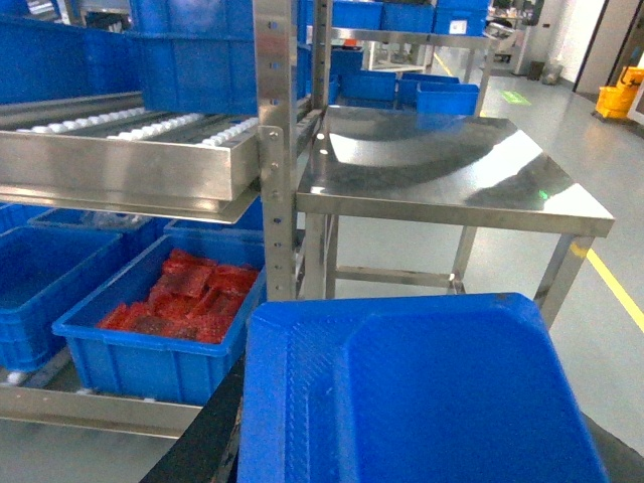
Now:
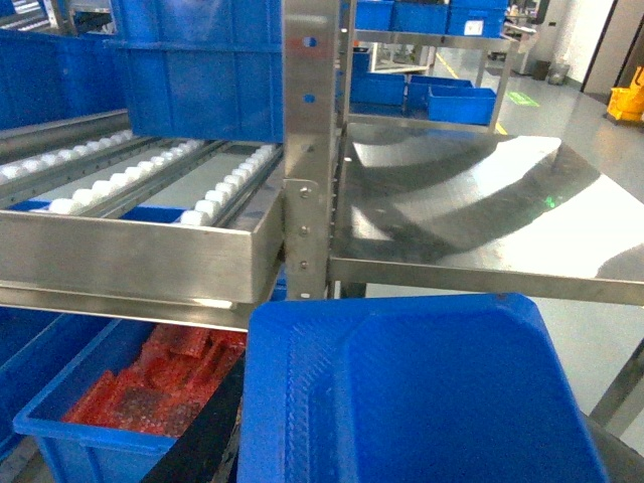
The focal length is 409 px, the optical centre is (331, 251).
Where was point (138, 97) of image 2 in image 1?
[150, 78]
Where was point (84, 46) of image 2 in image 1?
[105, 37]
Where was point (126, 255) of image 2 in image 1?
[147, 165]
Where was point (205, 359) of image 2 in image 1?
[203, 299]
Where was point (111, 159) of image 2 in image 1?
[128, 127]
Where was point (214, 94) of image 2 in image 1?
[212, 75]
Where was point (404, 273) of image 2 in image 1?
[353, 206]
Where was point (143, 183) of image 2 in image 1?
[155, 138]
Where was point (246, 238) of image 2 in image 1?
[226, 153]
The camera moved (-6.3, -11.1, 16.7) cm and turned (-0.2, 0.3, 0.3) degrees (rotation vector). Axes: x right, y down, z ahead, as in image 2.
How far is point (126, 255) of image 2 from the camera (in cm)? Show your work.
Same point in image 1: (147, 165)
Lens distortion: small
Without the rotation = (147, 165) rotated by (0.2, -0.3, -0.3) degrees = (144, 164)
Parallax in y = 164 − 255 = -91 px
Pixels from centre = 164 − 251 = -87 px
Depth = (focal length × move down − pixels from centre × move ahead) ÷ parallax = (409 × (-11.1) − (-87) × 16.7) ÷ (-91) = (-4539.9 − (-1452.9)) ÷ (-91) = -3087 ÷ (-91) = 33.9 cm
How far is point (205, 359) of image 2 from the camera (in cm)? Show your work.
Same point in image 1: (203, 299)
Lens distortion: small
Without the rotation = (203, 299) rotated by (0.2, -0.3, -0.3) degrees = (201, 298)
Parallax in y = 298 − 359 = -61 px
Pixels from centre = 298 − 251 = 47 px
Depth = (focal length × move down − pixels from centre × move ahead) ÷ parallax = (409 × (-11.1) − 47 × 16.7) ÷ (-61) = (-4539.9 − 784.9) ÷ (-61) = -5324.8 ÷ (-61) = 87.3 cm
